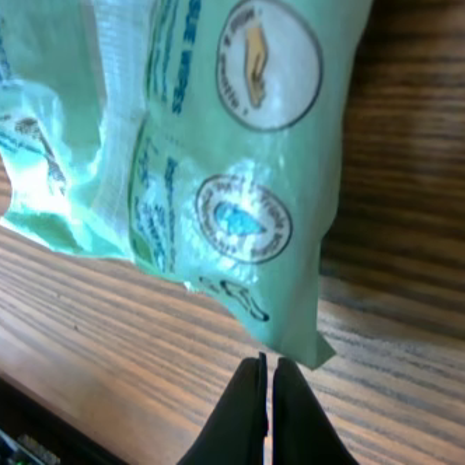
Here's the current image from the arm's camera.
Describe the move, relative to the hand, that would put the fingertips at the green packet @ (156, 67). Give it in inches. Count left and down and forward as positive.
=> 0.6, -2.5, -0.4
